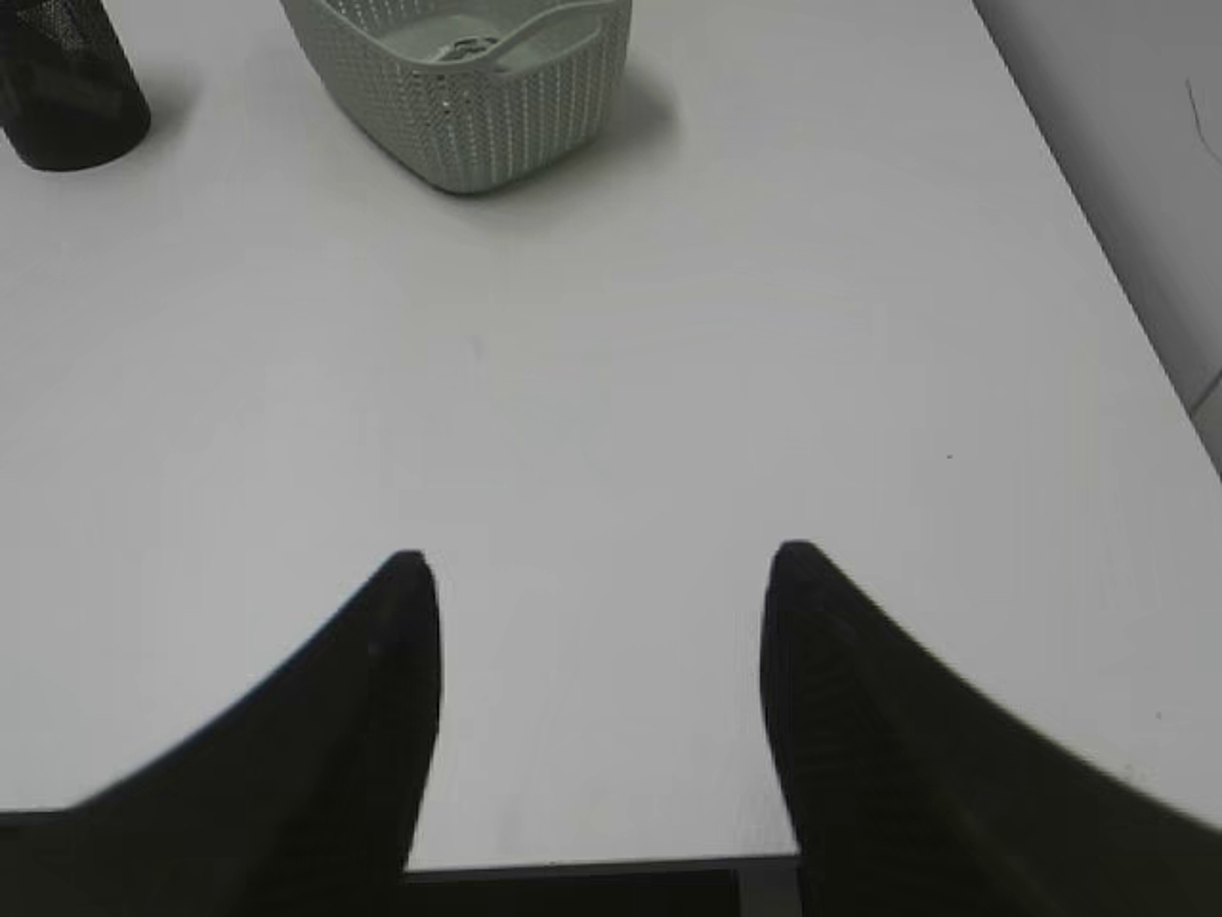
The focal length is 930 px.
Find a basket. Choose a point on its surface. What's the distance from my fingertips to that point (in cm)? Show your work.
Where the fingertips would meet: pixel (605, 619), depth ≈ 12.1 cm
Basket: pixel (478, 90), depth ≈ 46.1 cm
Forward = object depth − fingertip depth = 46.1 − 12.1 = 34.0 cm
Right of the fingertips ≈ -6.6 cm
Down from the fingertips ≈ -18.8 cm
Distance = √(forward² + right² + down²) = √(34.0² + (-6.6)² + (-18.8)²) = 39.4 cm
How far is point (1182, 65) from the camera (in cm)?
48.0
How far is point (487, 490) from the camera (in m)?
0.41
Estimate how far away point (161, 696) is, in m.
0.35
